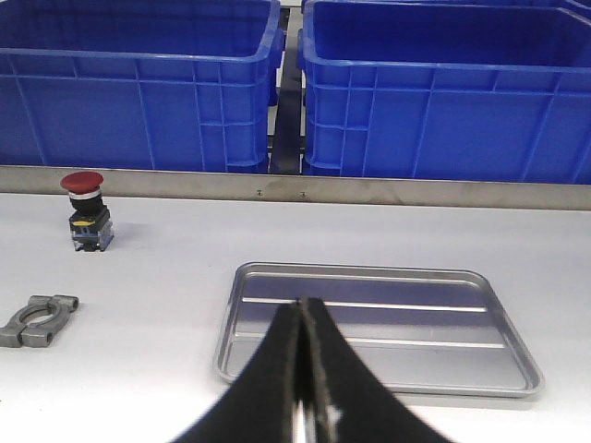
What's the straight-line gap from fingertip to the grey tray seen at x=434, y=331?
approx. 0.291m

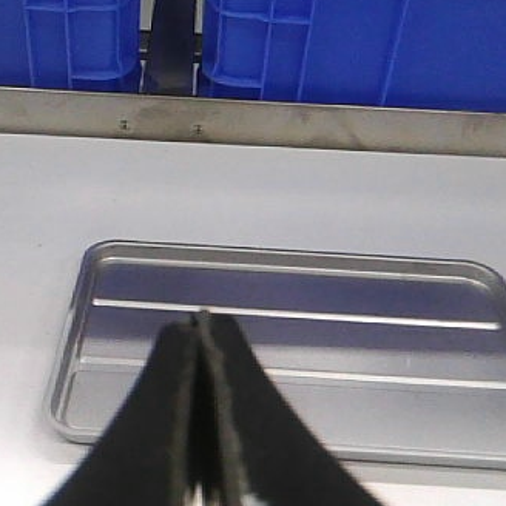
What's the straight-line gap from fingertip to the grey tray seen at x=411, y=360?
approx. 0.289m

